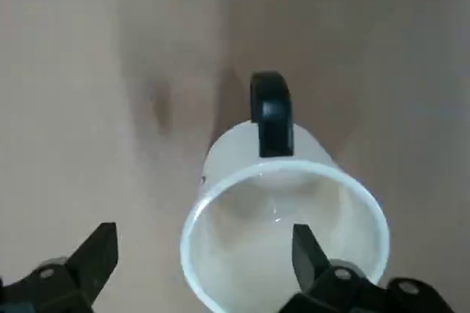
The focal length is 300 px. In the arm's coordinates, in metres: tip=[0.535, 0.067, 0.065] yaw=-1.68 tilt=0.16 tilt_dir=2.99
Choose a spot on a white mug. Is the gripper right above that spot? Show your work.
White mug: at (283, 227)
Where the gripper would land: (213, 174)
Offset right in the image ≈ 0.050 m
Offset up in the image ≈ -0.034 m
Image right, in the arm's axes = (cos(yaw), sin(yaw)) = (cos(-1.68), sin(-1.68)) = (-0.109, -0.994)
Image up, in the arm's axes = (-sin(yaw), cos(yaw)) = (0.994, -0.109)
Move = offset right × image right + offset up × image up = 0.050 × (-0.109, -0.994) + (-0.034) × (0.994, -0.109) = (-0.039, -0.046) m
Target = tip + move = (0.535, 0.067) + (-0.039, -0.046) = (0.496, 0.021) m
Distance to move = √((-0.039)² + (-0.046)²) = 0.060 m
Lined up (within 0.02 m)? 0.060 ≥ 0.02, so no
